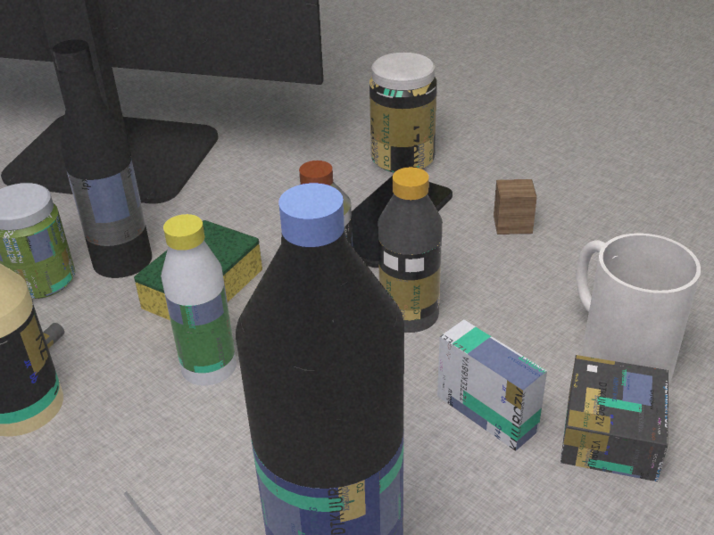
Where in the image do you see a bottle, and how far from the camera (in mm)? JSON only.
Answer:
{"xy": [197, 303], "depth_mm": 694}

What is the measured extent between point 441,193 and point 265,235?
198mm

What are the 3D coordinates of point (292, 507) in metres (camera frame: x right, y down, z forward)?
(-0.036, 0.134, 0.487)

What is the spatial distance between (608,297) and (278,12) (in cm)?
44.2

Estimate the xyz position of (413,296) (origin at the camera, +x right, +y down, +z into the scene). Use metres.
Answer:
(0.050, 0.025, 0.768)

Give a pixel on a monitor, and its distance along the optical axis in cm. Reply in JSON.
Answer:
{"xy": [158, 45], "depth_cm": 94.1}

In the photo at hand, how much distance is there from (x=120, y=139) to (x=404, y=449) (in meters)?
0.381

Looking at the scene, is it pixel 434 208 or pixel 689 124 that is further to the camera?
pixel 689 124

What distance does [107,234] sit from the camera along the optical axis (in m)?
0.838

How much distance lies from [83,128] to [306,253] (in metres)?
0.445

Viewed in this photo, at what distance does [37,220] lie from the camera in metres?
0.800

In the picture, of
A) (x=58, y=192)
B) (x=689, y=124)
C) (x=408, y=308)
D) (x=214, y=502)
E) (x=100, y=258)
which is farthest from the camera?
(x=689, y=124)

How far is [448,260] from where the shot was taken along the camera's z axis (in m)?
0.877

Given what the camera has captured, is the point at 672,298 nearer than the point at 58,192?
Yes

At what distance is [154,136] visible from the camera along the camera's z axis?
1074 millimetres

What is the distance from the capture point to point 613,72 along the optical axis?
1199 millimetres

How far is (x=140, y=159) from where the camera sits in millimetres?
1032

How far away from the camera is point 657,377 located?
0.682 metres

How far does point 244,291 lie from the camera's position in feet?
2.784
